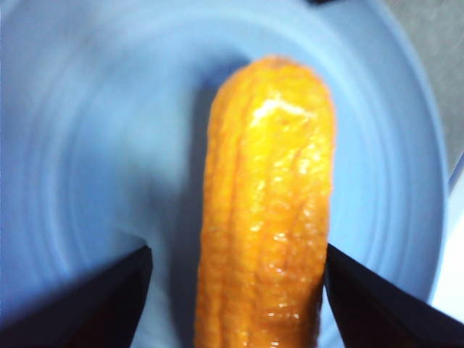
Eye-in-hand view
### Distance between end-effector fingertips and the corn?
Measured at the fingertips, my distance to the corn is 2.6 cm.

